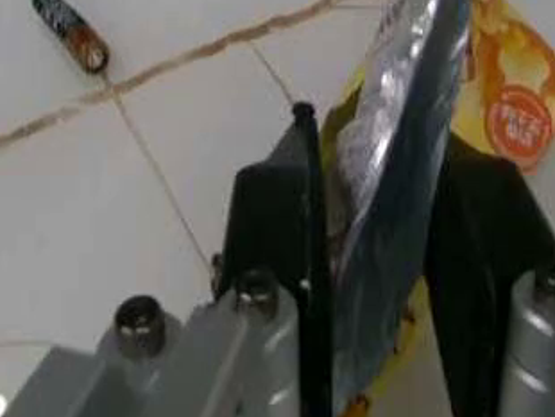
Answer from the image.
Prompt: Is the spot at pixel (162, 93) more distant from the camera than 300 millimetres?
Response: nope

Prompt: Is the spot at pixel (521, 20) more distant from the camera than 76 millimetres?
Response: yep

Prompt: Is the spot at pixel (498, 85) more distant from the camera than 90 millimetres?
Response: yep

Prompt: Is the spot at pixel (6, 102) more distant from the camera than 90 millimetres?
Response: yep

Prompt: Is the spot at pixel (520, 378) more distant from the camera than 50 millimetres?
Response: yep

